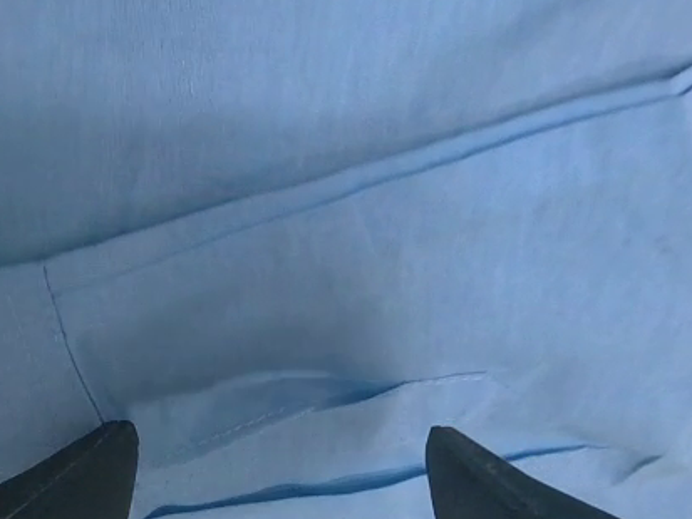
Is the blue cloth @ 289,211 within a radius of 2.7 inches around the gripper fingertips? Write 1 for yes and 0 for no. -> 1
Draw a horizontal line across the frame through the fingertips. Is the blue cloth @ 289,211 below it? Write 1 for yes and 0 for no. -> 0
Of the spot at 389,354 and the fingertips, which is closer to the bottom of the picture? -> the fingertips
